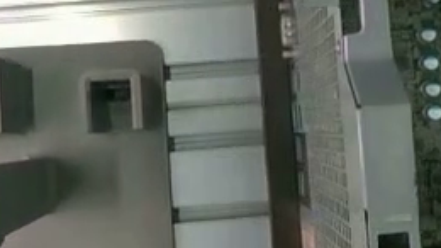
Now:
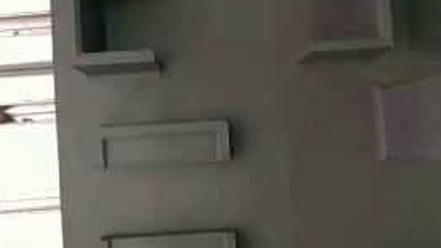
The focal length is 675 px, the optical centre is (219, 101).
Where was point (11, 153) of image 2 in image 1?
out of view
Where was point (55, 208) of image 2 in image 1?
out of view
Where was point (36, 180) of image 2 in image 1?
out of view
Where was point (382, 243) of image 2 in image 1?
out of view
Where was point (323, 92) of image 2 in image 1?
out of view
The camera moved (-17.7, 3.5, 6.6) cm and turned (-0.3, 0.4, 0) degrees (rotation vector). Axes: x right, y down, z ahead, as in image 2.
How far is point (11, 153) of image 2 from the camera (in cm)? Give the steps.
Match in image 1: out of view, so can't triangulate
Estimated depth ≈ 30.2 cm
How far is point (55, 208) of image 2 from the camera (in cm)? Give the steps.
Match in image 1: out of view, so can't triangulate
Estimated depth ≈ 30.2 cm
